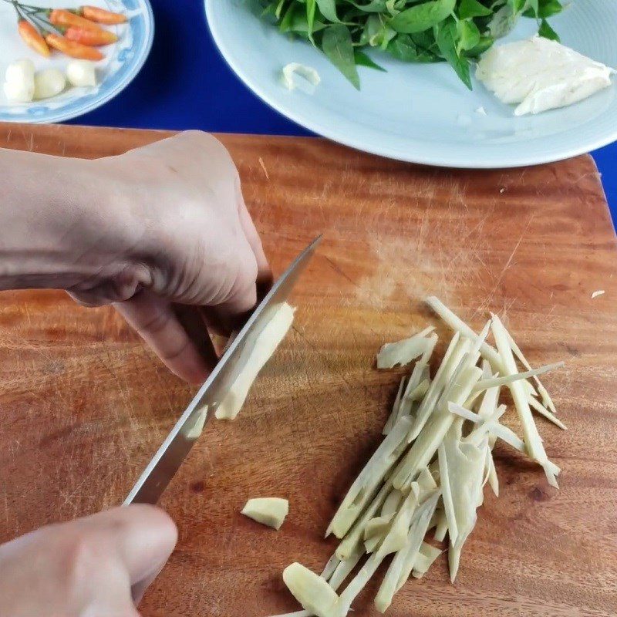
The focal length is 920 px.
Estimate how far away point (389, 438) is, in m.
0.461
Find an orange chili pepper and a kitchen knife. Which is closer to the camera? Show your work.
Orange chili pepper: pixel (73, 48), depth ≈ 64.7 cm
Kitchen knife: pixel (214, 388), depth ≈ 42.7 cm
Comparison: 42.7 < 64.7
Answer: kitchen knife
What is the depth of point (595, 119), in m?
0.569
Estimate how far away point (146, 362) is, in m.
0.490
